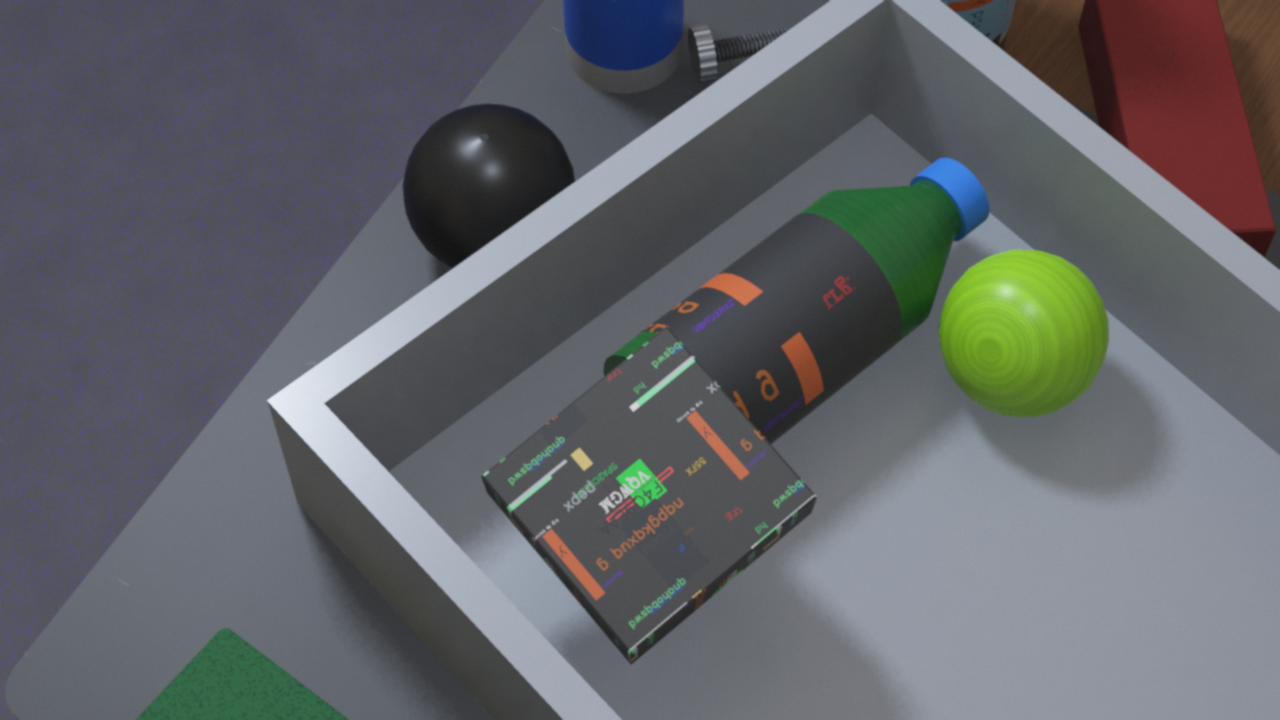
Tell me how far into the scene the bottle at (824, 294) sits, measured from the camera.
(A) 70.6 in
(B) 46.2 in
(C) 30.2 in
(C) 30.2 in
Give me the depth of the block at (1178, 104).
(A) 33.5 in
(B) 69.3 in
(A) 33.5 in
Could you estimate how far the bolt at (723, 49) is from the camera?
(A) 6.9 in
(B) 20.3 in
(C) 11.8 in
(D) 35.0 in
(D) 35.0 in
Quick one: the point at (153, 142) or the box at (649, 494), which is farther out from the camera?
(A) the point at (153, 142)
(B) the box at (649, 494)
(A) the point at (153, 142)
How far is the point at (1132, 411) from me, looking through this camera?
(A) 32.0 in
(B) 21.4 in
(A) 32.0 in
